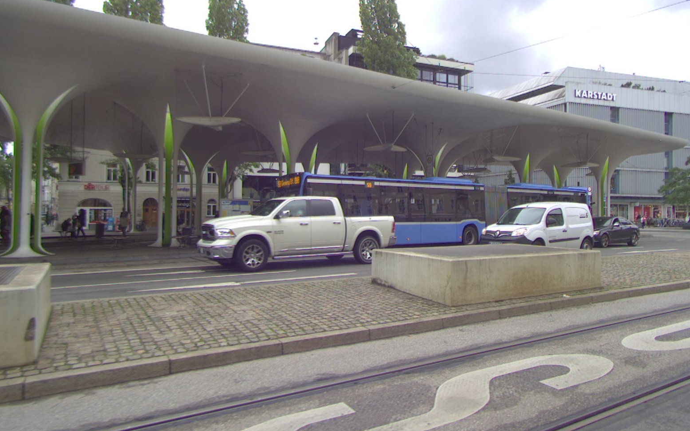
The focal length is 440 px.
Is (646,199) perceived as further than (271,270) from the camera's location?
Yes

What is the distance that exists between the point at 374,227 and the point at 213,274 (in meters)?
5.16

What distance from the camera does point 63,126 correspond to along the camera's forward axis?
1179 inches

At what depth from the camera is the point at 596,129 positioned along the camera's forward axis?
28952mm

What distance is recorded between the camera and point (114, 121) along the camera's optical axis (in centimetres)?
2979

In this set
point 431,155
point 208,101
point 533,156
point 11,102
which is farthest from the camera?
point 533,156

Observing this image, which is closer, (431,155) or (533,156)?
(431,155)

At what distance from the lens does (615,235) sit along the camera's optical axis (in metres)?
21.3

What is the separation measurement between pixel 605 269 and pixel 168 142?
18.6 meters

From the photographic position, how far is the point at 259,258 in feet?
42.2

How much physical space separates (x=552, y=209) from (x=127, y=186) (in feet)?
128

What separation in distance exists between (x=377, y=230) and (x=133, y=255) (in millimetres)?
8173

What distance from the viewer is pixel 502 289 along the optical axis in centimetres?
688

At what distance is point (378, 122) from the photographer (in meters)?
25.4

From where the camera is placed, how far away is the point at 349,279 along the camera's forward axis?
801 centimetres

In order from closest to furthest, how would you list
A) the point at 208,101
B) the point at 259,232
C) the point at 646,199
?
the point at 259,232 < the point at 208,101 < the point at 646,199

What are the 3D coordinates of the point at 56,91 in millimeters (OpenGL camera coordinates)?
(-9741, 4031, -14528)

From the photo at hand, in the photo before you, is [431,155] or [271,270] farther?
[431,155]

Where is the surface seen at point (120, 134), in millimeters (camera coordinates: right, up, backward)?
(-14277, 4977, -27513)

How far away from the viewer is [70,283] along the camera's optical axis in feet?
27.6

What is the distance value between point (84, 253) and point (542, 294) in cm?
1329

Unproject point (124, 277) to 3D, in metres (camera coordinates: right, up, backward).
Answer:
(-4.68, -1.27, -9.26)

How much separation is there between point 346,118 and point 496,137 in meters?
14.2
